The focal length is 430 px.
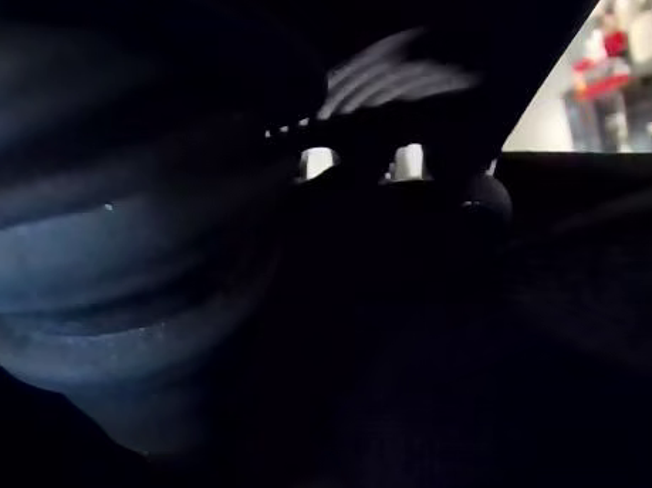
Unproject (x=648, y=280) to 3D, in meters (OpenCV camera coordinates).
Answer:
(0.059, 0.007, 0.076)

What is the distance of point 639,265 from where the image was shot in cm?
7.8

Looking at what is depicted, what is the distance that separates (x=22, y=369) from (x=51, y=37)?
1.55 inches

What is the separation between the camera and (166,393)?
2.32 inches

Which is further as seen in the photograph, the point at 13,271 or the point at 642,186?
the point at 642,186

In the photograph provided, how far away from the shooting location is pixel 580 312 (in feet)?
0.246

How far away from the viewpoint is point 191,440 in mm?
69

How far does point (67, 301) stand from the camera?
1.91 inches

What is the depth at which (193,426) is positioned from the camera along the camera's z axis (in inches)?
2.65

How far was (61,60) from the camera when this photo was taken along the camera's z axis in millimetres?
40

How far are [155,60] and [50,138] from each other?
12 mm

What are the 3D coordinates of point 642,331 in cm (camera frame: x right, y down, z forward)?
(5.5, 1.5, 7.2)

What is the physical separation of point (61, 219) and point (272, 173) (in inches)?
0.98

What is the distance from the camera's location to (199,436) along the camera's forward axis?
0.069 meters

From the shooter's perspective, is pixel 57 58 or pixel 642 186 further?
pixel 642 186

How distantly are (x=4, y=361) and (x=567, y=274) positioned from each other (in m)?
0.089

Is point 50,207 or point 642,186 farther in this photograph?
point 642,186

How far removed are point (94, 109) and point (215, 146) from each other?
1.3 cm

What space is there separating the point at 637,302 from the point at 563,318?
0.044ft

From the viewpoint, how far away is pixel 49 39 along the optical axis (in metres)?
0.040

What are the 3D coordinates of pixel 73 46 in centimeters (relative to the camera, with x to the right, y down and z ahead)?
(-2.2, -1.7, 4.0)
